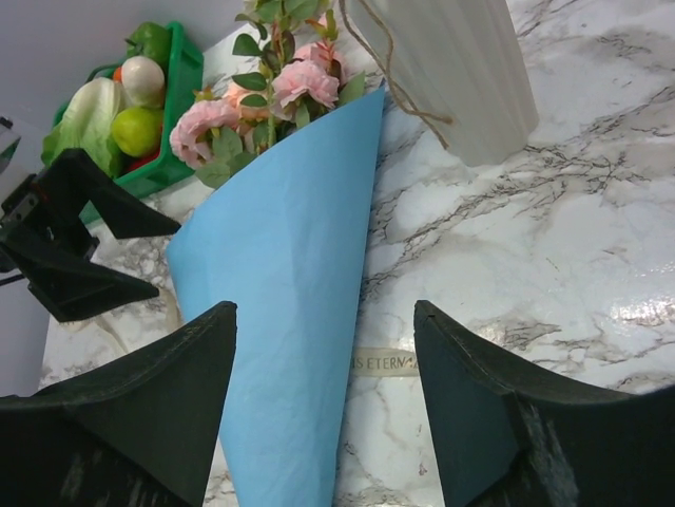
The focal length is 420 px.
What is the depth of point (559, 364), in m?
0.29
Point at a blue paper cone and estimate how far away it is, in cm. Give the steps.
Location: (272, 245)
Endpoints: (173, 280), (358, 303)
Size in pixels = sqrt((358 - 173)**2 + (303 - 280)**2) = 186 px
Physical size ~ 17.3 cm
Distance from the camera = focal length * physical size / size in pixels = 420 * 17.3 / 186 = 39.1 cm
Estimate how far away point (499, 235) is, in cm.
34.1
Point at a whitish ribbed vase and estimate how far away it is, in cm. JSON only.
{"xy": [458, 63], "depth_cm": 24.5}
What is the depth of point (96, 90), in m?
0.61
